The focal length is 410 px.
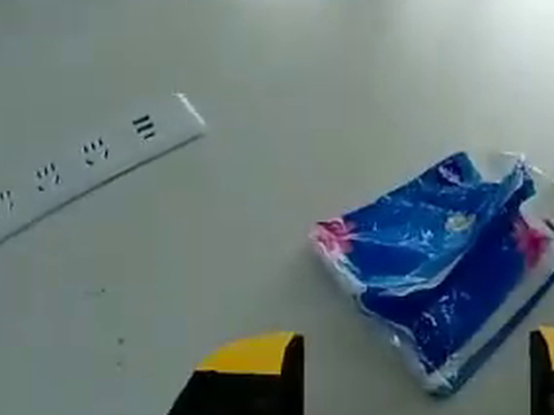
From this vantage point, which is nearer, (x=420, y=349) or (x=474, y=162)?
(x=420, y=349)

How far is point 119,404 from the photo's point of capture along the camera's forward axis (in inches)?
6.82

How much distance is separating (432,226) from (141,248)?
0.166 metres

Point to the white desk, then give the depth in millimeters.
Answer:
(367,24), 394 millimeters

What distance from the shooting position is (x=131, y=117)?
29.9 cm

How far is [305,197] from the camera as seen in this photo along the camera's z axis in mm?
247

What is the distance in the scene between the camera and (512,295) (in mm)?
188

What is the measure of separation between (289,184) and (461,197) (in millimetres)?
105

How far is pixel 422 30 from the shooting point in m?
0.387

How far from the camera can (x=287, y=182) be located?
0.841 feet

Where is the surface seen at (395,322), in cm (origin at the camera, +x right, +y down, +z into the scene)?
(4.9, 5.2, 17.1)

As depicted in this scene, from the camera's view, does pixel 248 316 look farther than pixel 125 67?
No

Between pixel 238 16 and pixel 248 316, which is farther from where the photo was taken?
pixel 238 16

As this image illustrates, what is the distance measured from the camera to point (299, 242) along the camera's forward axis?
228 mm

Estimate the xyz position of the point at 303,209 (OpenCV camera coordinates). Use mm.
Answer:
(15, 1, 242)

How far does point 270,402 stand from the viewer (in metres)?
0.086

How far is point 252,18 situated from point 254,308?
311 millimetres

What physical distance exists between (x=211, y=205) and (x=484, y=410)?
0.184m
